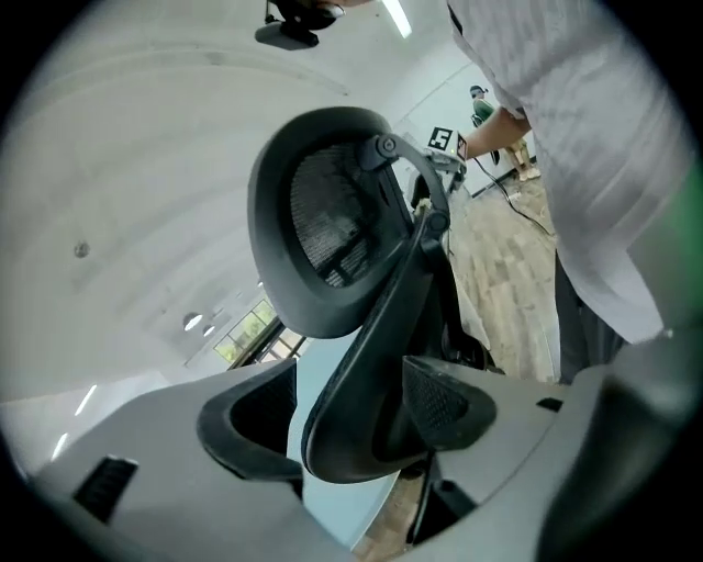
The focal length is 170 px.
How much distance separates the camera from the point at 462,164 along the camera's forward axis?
28.1 cm

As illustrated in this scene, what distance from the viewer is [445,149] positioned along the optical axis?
0.877ft
